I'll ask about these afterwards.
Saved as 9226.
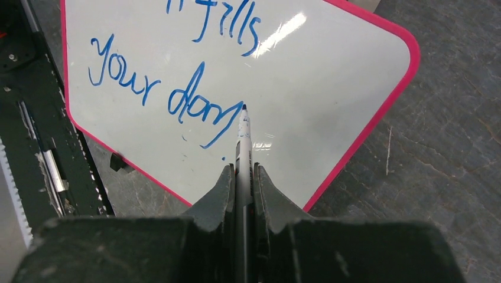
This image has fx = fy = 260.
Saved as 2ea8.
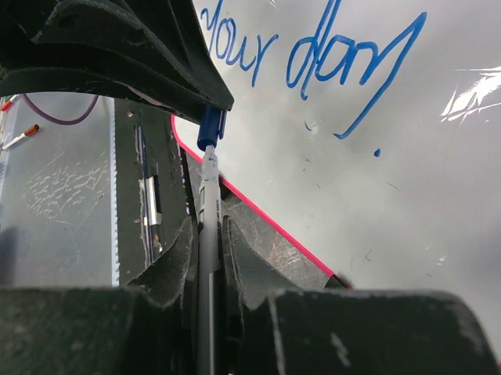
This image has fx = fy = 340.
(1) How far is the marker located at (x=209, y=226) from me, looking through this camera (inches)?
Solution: 4.9
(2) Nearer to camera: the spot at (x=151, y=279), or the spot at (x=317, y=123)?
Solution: spot at (x=151, y=279)
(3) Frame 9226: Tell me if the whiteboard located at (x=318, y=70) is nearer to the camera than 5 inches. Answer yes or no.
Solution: No.
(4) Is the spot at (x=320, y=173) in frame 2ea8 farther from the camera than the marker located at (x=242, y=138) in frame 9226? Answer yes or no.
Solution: Yes.
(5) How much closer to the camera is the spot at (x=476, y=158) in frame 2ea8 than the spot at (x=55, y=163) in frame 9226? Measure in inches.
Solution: 8.9
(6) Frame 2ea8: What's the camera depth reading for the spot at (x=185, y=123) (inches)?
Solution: 14.4
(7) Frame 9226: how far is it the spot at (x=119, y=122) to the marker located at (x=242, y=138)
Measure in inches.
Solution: 9.4
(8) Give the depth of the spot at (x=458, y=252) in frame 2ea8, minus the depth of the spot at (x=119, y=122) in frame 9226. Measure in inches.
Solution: -5.8
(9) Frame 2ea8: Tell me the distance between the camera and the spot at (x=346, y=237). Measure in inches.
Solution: 9.1
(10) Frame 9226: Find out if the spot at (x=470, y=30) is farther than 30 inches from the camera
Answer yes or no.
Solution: No.
